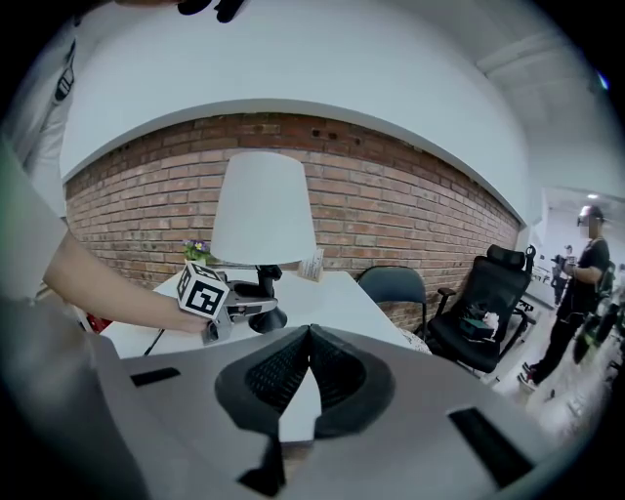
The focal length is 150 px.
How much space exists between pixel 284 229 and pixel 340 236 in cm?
48.5

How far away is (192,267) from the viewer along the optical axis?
0.21m

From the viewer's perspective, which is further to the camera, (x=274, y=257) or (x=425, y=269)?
(x=425, y=269)

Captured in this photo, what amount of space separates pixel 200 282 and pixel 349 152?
2.305 ft

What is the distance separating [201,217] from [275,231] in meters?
0.57

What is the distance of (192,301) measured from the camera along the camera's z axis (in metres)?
0.19

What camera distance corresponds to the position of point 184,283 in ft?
0.64

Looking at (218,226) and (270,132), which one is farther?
(270,132)

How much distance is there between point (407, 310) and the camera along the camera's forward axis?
2.936 ft

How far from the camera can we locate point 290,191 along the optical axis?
22.6cm

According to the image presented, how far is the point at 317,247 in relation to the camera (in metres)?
0.68

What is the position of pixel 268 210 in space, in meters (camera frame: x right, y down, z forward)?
(-0.067, -0.063, 0.210)

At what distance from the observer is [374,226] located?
2.251 ft

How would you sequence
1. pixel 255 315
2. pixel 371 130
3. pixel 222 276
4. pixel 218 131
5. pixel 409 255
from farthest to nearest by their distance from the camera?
pixel 409 255 > pixel 371 130 > pixel 218 131 > pixel 255 315 > pixel 222 276

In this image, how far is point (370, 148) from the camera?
575 millimetres

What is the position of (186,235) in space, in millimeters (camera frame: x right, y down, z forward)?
(-594, -79, 564)

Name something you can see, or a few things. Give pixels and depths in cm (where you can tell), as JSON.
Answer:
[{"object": "black office chair", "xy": [487, 303]}, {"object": "lamp", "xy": [265, 209], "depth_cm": 20.8}]

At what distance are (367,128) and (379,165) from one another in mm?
186
